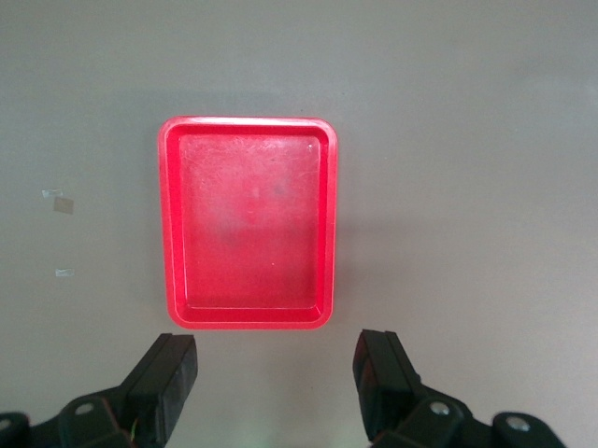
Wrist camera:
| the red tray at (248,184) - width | 26 centimeters |
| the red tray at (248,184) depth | 57 centimeters |
